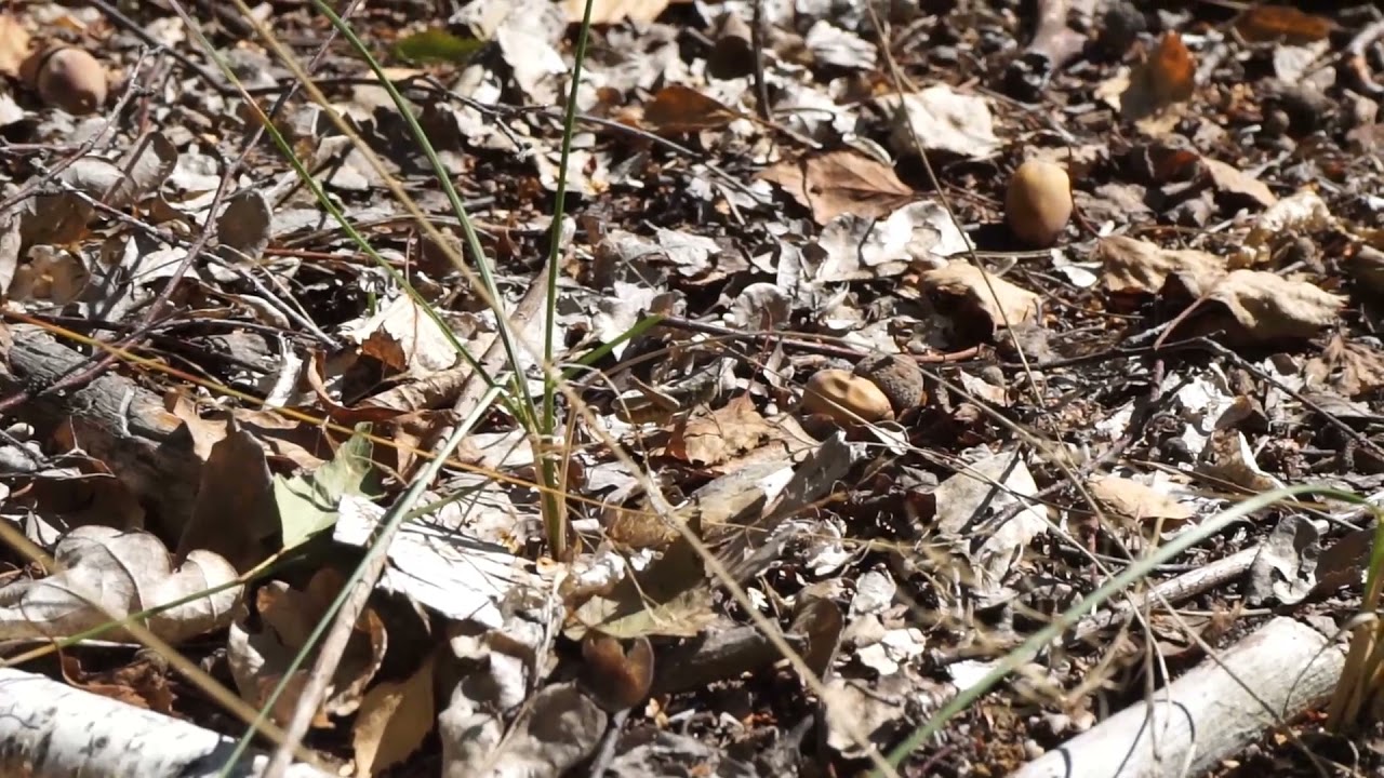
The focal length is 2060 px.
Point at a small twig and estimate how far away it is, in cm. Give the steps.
Position in the image: (803, 344)
Opposite edges: (659, 324), (972, 358)
Span in the image = sqrt((972 - 659)^2 + (358 - 324)^2) = 315 px
Actual span ≈ 7.7 cm
Depth = focal length * actual span / span in the image = 2060 * 7.7 / 315 = 50.4 cm
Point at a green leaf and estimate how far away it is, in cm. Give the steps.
Position in the image: (322, 491)
Opposite edges: (281, 531), (370, 444)
Span in the image = sqrt((370 - 281)^2 + (531 - 444)^2) = 124 px
Actual span ≈ 2.6 cm
Depth = focal length * actual span / span in the image = 2060 * 2.6 / 124 = 43.2 cm
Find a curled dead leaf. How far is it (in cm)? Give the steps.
Position in the image: (841, 186)
Opposite edges: (760, 175), (914, 195)
Span in the image = sqrt((914 - 760)^2 + (195 - 175)^2) = 155 px
Actual span ≈ 4.3 cm
Depth = focal length * actual span / span in the image = 2060 * 4.3 / 155 = 57.1 cm
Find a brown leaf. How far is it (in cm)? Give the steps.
Position in the image: (1269, 304)
Opposite edges: (1180, 280), (1335, 316)
Span in the image = sqrt((1335 - 1180)^2 + (316 - 280)^2) = 159 px
Actual span ≈ 4.1 cm
Depth = focal length * actual span / span in the image = 2060 * 4.1 / 159 = 53.1 cm
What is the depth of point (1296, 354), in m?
0.528
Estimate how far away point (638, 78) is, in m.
0.637
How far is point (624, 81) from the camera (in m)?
0.636
